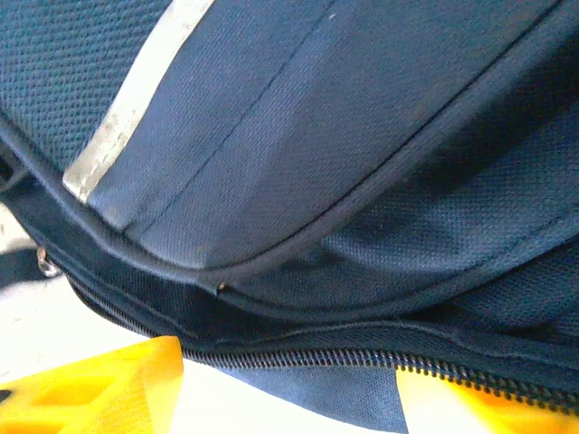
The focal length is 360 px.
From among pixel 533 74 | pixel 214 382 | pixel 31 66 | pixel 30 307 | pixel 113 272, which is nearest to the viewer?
pixel 533 74

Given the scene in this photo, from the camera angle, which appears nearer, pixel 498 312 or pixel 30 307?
pixel 498 312

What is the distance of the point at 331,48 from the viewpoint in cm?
7.4

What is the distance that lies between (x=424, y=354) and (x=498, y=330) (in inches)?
0.78

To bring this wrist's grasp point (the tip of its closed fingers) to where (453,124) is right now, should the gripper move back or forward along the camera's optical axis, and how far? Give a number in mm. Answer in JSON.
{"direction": "back", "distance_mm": 19}

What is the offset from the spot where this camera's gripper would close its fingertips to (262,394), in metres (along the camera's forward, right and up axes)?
(0.065, -0.012, -0.042)

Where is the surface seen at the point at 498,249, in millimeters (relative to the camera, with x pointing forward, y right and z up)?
(81, 48, -7)

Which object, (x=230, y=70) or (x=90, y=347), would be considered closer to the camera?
(x=230, y=70)

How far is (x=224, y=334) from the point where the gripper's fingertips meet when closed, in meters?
0.028

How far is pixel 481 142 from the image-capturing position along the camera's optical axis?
0.078 m

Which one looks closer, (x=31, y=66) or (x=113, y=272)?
(x=31, y=66)

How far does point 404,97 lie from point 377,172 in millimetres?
17

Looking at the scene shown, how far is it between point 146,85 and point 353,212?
0.191 ft

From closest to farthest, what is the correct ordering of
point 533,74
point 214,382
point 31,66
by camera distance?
point 533,74 → point 31,66 → point 214,382

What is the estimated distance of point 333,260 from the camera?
0.096m

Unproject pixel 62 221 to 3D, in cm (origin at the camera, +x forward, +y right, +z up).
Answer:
(13.2, -8.5, 0.0)

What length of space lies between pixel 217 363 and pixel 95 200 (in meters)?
0.059

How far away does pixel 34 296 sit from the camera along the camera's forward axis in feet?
0.698

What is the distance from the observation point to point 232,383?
0.163 meters

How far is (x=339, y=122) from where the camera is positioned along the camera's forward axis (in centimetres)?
7.8

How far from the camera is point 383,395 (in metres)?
0.106

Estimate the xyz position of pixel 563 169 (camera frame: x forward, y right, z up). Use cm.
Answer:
(7.5, 5.8, 1.1)

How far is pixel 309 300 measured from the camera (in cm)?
10.0

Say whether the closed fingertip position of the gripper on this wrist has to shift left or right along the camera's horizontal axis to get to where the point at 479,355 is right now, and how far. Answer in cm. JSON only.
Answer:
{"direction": "right", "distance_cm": 4.0}

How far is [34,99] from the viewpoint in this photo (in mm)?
93
